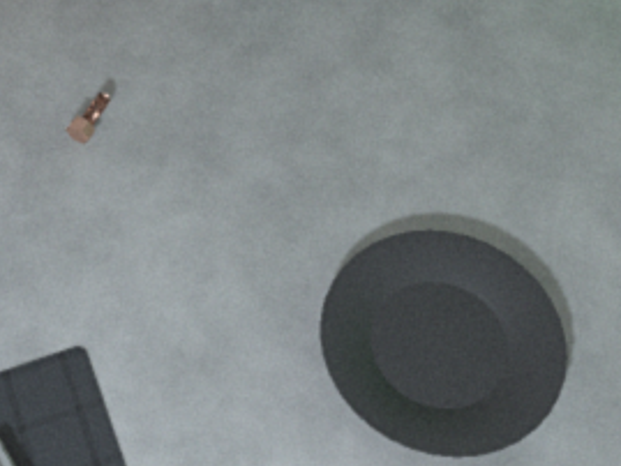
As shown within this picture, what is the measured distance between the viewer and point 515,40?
87.8cm

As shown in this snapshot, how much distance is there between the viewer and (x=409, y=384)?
0.71m

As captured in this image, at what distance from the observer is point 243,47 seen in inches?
33.42

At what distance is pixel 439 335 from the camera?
73.2 cm

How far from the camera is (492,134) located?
2.714ft

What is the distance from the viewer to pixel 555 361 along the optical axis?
72.0 cm

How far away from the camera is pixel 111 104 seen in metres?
0.81

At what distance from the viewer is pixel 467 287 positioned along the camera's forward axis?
75.2cm
